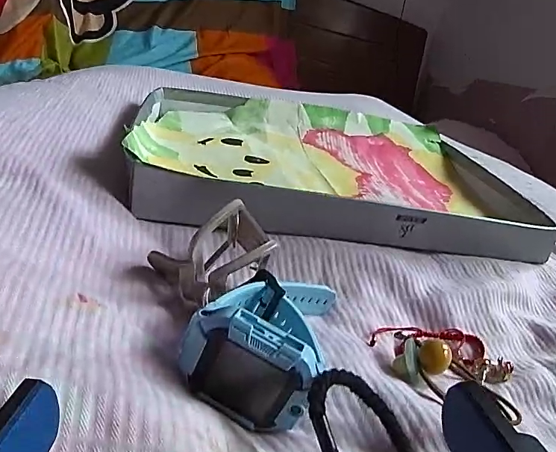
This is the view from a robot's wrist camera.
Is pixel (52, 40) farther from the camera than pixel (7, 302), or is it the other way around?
Pixel (52, 40).
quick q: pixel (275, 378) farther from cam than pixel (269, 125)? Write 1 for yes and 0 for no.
0
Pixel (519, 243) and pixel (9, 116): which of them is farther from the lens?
Pixel (519, 243).
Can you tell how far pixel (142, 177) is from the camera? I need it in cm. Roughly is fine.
26 centimetres.
